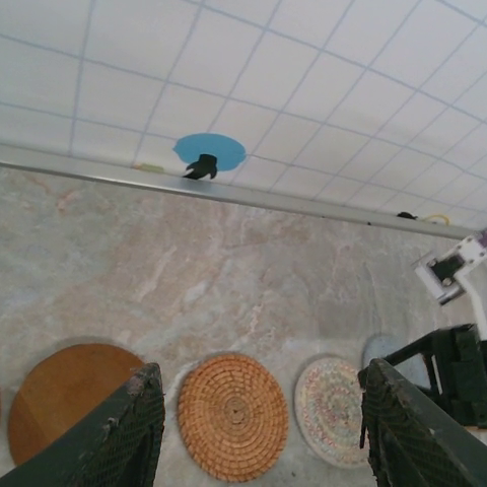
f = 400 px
Q1. I need to point straight at the plain brown coaster at pixel column 67, row 386. How much left/right, how much up/down in centimeters? No need to be exact. Number only. Use signs: + is left and up.
A1. [15, -16]

Q2. Tell me the gap between the fingertips and the wicker coaster at pixel column 233, row 420. Answer in centimeters. No need to be exact. Number only.
A2. 28

Q3. Along the direction of approach, how far does the plain brown coaster at pixel column 67, row 386 lie ahead of the tips in centimeters? No need to be exact. Number only.
A3. 15

